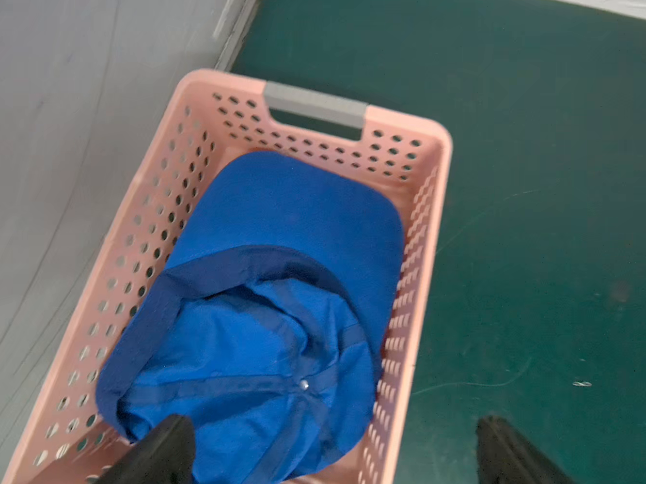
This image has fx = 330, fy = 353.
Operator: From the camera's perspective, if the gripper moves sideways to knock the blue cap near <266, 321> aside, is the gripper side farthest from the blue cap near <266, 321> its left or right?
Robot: right
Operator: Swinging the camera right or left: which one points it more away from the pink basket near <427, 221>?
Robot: left
